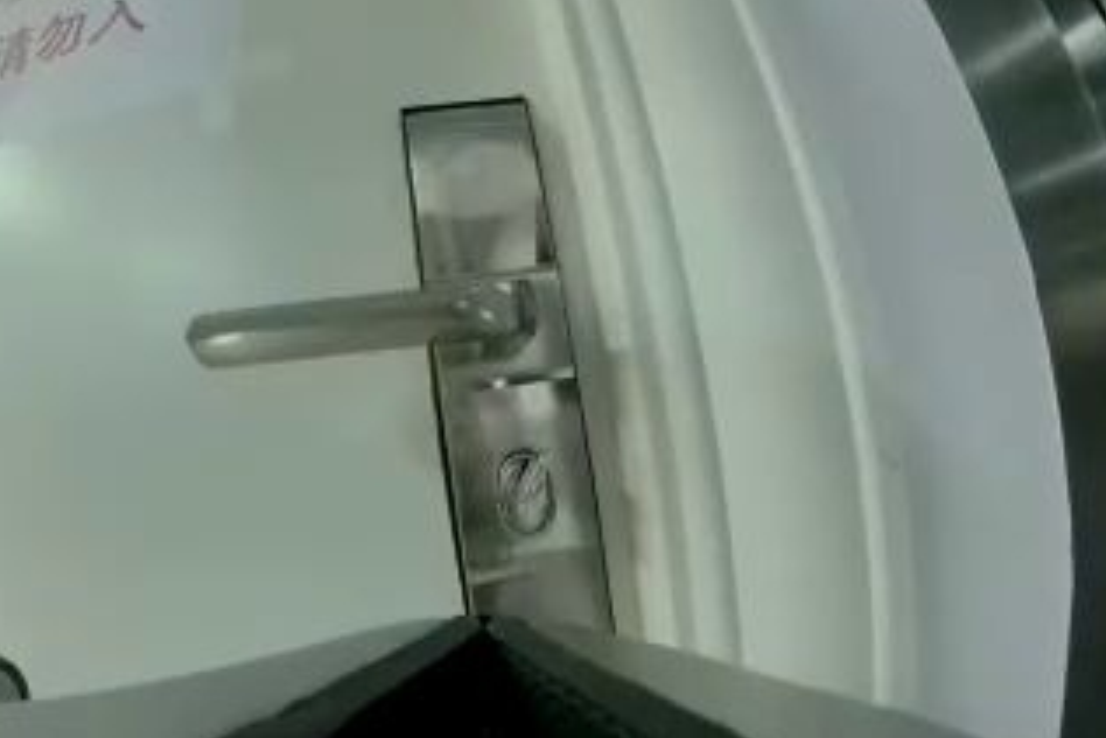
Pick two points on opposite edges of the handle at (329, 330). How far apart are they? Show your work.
True size ≈ 13.0 cm
Edges: (191, 348), (531, 304)
Apparent size = √((531 − 191)² + (348 − 304)²) = 343 px
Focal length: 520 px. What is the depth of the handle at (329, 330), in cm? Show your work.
Depth = focal length × true size / apparent size = 520 × 13.0 / 343 = 19.7 cm
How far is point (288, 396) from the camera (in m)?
0.252
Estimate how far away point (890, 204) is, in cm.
23.0
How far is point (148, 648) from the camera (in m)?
0.227
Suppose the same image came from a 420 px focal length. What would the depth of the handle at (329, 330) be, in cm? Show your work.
Depth = focal length × true size / apparent size = 420 × 13.0 / 343 = 15.9 cm
